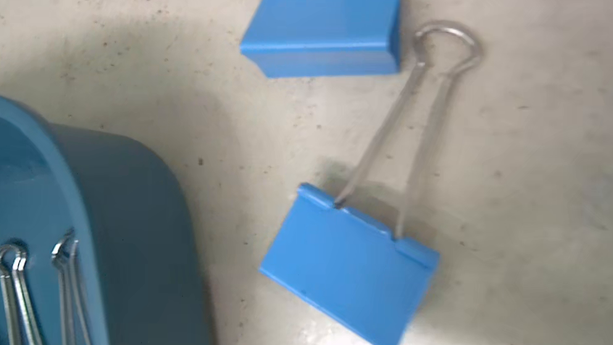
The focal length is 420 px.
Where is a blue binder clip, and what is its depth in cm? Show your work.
Position in the image: (349, 263)
Opposite edges: (325, 313), (467, 30)
Span in the image = √((467 − 325)² + (313 − 30)²) = 317 px
True span ≈ 9.7 cm
Distance from the camera = focal length × true span / span in the image = 420 × 9.7 / 317 = 12.9 cm
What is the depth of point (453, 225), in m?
0.141
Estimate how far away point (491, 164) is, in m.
0.136
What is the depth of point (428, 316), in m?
0.146
